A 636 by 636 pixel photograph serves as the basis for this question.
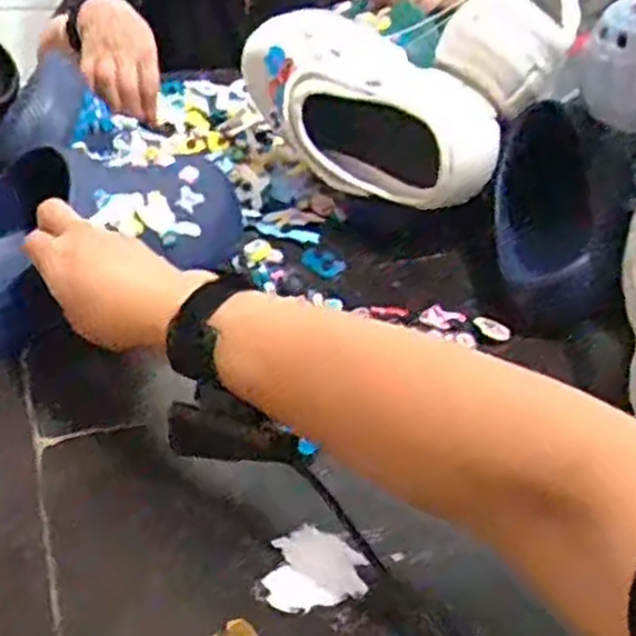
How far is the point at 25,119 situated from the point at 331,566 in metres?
0.422

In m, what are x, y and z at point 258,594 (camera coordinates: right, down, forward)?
(-0.031, 0.143, 0.409)

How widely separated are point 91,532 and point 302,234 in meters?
0.371

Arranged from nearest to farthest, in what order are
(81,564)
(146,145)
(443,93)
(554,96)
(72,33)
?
(81,564) → (443,93) → (554,96) → (146,145) → (72,33)

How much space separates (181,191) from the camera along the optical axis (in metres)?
0.665

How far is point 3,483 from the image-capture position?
471 mm

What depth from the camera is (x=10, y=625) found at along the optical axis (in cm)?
38.8

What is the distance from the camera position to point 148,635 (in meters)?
0.386

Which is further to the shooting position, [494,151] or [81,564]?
[494,151]

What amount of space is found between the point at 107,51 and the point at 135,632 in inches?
26.24

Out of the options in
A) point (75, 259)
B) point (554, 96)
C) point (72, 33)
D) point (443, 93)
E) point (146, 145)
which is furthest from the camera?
point (72, 33)

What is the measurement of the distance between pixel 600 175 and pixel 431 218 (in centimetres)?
14.4

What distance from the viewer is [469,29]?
66.7 centimetres

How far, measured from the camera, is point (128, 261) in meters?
0.480

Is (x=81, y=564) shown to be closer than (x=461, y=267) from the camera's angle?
Yes

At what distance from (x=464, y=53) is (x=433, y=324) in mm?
224

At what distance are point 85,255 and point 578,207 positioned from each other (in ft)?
1.518

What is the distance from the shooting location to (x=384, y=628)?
0.394 m

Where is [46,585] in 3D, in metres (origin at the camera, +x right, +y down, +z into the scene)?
(-0.139, 0.137, 0.406)

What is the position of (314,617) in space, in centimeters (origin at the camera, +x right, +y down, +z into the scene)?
(-0.2, 15.2, 39.9)

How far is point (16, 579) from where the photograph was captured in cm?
40.9

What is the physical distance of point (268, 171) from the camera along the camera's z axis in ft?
2.694
